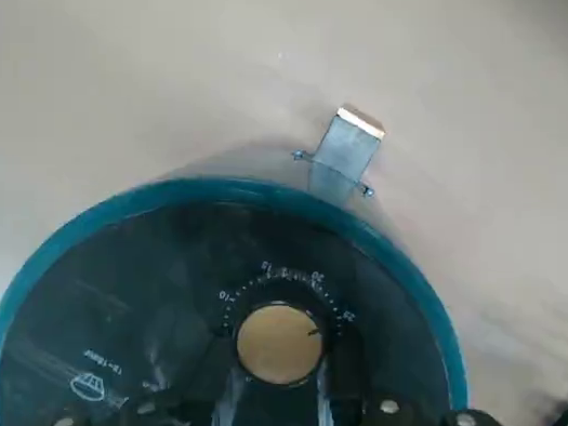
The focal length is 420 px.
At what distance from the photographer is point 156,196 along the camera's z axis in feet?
0.539

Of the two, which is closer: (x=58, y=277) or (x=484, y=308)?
(x=58, y=277)

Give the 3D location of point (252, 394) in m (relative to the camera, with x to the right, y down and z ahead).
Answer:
(-0.013, 0.076, 0.173)

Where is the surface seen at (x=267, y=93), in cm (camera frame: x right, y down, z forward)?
(-1.5, -11.6, 41.1)

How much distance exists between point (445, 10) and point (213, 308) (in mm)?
363

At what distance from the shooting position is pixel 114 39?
41.2 centimetres

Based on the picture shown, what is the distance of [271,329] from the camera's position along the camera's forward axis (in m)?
0.147

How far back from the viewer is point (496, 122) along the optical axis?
399 millimetres

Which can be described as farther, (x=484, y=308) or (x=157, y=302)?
(x=484, y=308)

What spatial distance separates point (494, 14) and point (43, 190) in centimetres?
47.7

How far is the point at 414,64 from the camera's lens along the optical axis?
39.6 cm

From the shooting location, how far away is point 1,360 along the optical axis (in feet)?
0.589

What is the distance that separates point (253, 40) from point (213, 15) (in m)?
0.044

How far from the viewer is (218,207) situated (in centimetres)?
16.1

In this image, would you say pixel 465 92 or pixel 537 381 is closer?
pixel 465 92

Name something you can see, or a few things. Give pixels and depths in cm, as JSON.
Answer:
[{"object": "knob", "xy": [279, 343], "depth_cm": 14.8}, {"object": "short black handle", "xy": [346, 151], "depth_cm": 27.8}]

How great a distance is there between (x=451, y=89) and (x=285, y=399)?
0.340 metres

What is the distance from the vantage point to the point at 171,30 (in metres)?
0.407
